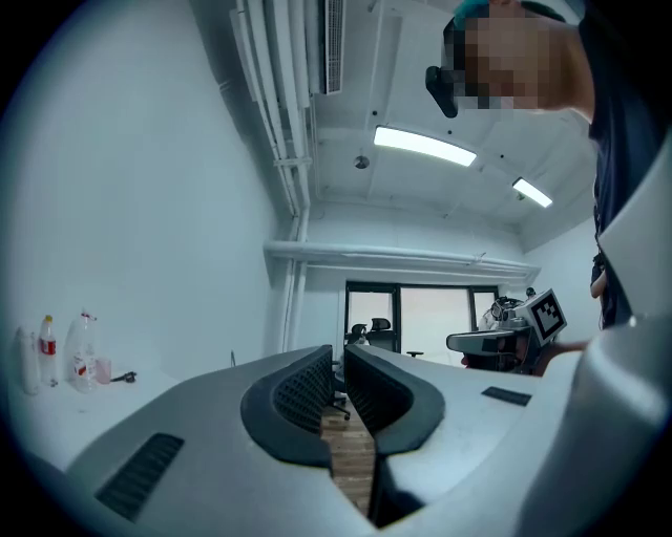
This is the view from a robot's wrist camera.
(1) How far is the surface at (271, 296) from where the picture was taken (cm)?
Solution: Around 236 cm.
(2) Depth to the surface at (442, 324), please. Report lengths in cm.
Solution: Around 259 cm.
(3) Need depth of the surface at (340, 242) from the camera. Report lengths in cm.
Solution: Around 251 cm.
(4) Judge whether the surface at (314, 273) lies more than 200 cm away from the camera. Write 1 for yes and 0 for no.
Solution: 1
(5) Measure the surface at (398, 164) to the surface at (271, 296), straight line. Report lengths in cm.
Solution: Around 292 cm.
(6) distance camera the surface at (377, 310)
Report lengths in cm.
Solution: Around 269 cm.
